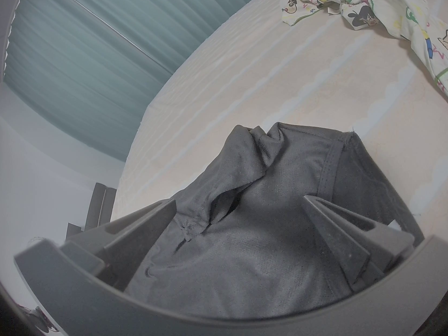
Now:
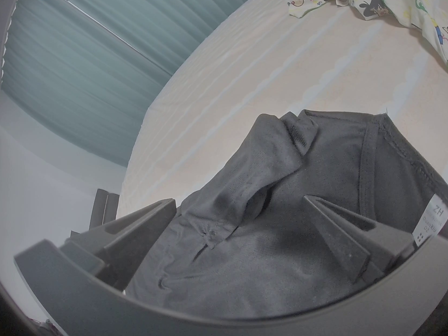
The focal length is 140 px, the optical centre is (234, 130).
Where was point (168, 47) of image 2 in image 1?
[170, 46]
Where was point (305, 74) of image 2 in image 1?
[286, 85]
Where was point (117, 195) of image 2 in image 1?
[114, 189]
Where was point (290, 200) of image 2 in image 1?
[255, 205]
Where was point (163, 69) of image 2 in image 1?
[164, 67]
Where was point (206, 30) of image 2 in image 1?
[207, 30]
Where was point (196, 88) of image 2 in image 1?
[191, 90]
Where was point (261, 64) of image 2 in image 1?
[249, 72]
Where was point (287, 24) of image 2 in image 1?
[279, 31]
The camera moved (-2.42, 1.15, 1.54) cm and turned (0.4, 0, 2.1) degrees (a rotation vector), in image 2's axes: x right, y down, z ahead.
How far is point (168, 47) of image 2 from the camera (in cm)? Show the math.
Same point in image 1: (170, 46)
Lens distortion: too large to triangulate
Depth ~ 111.0 cm
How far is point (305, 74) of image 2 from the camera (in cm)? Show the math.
Same point in image 1: (286, 85)
Lens distortion: too large to triangulate
Depth ~ 16.2 cm
